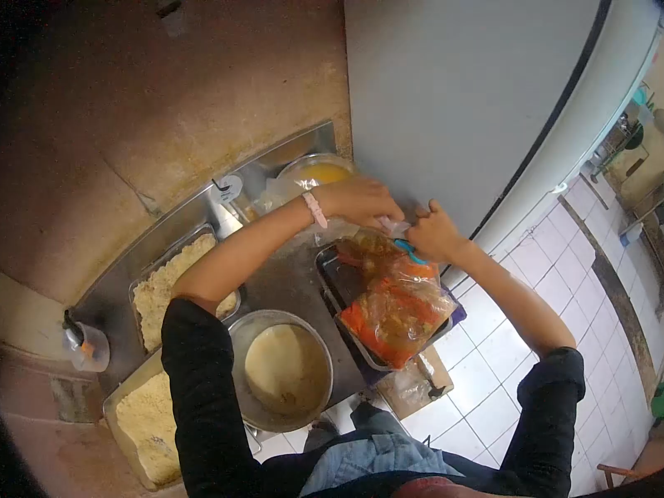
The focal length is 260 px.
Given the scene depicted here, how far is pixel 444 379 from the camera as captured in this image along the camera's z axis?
822 millimetres

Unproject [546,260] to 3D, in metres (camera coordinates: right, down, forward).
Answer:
(1.504, 0.071, 1.336)

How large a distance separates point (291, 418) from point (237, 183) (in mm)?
517

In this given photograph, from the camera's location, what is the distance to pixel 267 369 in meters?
0.51

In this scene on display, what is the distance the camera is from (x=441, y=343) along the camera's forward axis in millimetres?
1259

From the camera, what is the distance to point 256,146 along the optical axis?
0.58 m

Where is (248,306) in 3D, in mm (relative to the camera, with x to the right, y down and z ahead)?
(-225, 151, 644)

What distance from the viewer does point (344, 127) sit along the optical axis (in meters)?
0.66

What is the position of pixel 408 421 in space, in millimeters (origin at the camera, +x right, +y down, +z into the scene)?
(396, 941, 1116)

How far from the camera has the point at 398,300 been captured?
49.2 centimetres

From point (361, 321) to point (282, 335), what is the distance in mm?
186

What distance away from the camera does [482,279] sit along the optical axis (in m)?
0.31

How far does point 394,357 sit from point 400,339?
0.04 m

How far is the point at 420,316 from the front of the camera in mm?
474

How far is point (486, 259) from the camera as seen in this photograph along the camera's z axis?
31.4 cm

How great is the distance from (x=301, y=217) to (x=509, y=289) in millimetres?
298
